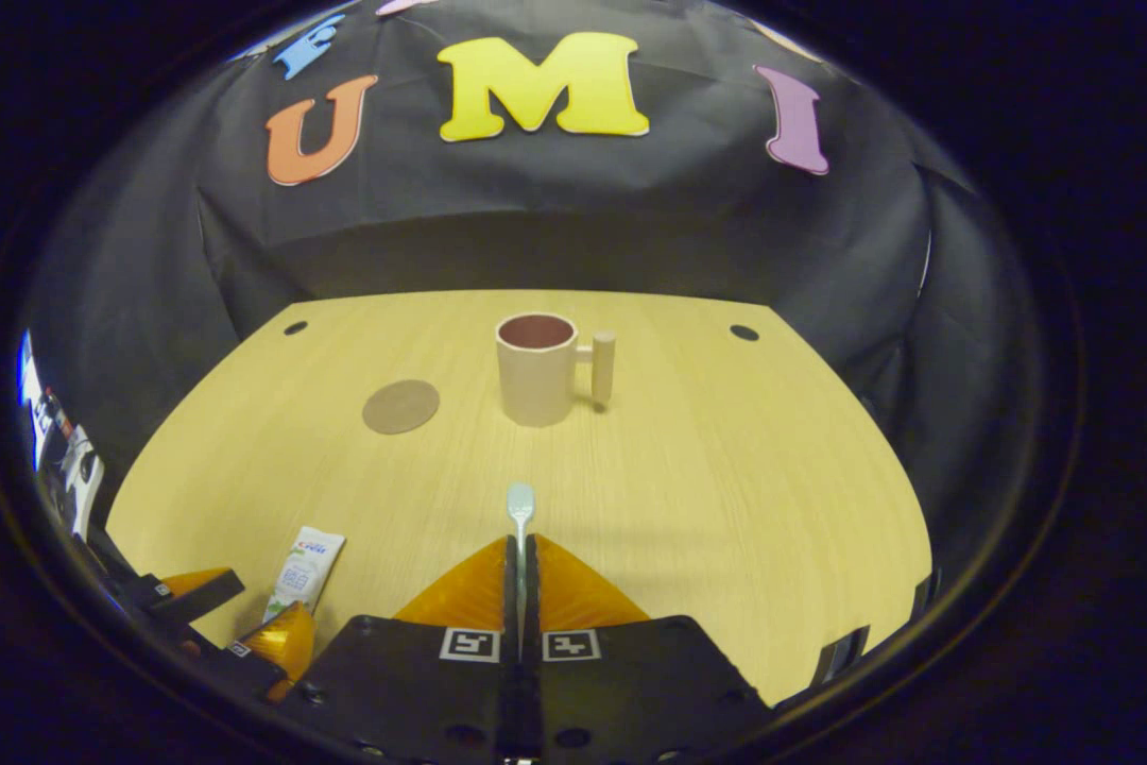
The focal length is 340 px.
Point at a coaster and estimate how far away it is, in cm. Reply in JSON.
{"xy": [398, 410], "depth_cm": 35.1}
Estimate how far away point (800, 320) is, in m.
0.56
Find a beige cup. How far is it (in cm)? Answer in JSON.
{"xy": [540, 354], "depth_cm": 27.3}
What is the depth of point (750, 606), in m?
0.16
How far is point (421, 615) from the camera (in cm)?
7.8
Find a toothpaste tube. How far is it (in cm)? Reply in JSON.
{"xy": [318, 545], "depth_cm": 20.8}
